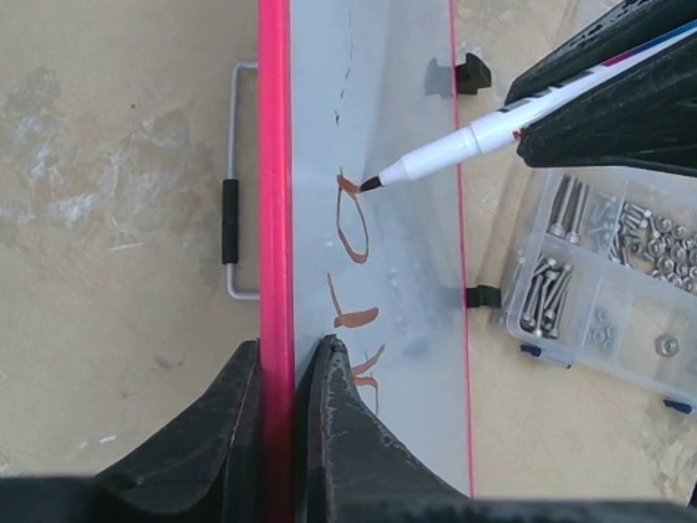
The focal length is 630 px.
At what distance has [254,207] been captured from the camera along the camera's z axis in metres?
0.399

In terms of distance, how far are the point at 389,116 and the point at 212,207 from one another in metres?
0.192

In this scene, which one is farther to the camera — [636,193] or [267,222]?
[636,193]

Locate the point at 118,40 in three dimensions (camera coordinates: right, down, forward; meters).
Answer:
(-0.147, -0.140, 0.392)

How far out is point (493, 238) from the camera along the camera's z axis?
43.8 cm

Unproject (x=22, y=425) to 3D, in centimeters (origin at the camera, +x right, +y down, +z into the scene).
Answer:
(-18.8, 9.4, 35.6)

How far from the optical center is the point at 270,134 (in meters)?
0.128

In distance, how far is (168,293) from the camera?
0.383 m

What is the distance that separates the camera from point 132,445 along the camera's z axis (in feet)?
1.211

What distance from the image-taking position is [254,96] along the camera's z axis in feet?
1.340

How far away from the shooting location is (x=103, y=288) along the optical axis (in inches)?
14.75

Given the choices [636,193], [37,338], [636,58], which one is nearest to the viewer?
[636,58]

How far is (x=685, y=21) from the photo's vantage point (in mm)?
152

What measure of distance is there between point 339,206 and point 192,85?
0.902 feet

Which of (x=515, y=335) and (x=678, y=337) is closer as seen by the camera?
(x=515, y=335)

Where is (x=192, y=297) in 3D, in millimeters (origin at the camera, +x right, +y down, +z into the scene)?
(-96, 22, 387)

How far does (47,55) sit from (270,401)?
0.350 metres

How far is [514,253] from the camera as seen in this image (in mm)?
436

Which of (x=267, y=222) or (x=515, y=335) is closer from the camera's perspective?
(x=267, y=222)

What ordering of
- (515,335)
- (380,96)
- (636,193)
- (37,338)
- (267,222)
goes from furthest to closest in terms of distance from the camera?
(636,193), (515,335), (37,338), (380,96), (267,222)

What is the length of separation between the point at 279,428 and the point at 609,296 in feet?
1.251

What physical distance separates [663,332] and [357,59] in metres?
0.366

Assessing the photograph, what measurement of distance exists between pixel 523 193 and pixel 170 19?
265mm
